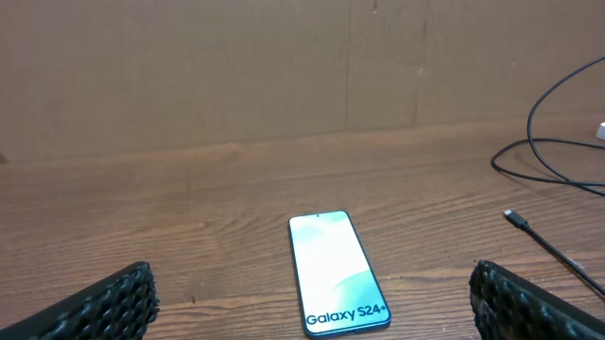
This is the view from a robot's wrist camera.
Query: Which way and how far, horizontally and vertically, to line the fingers up with the phone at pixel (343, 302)?
Result: 37 mm right, 156 mm down.
Query: Camera distance of the phone?
Result: 275 mm.
